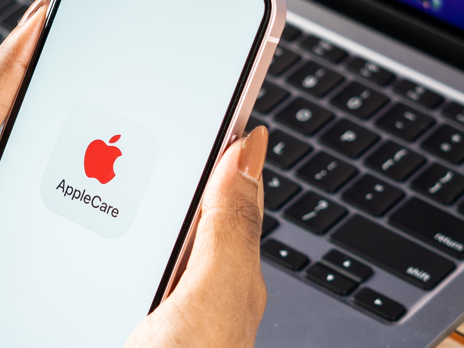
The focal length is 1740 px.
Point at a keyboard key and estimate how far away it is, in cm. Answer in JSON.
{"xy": [392, 252], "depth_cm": 58.0}
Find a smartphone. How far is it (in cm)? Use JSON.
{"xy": [99, 171], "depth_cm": 50.2}
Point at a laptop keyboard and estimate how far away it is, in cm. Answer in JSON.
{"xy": [308, 103], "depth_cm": 63.3}
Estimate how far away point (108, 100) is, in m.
0.50
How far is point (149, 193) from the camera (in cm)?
49.7
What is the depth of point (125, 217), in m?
0.50
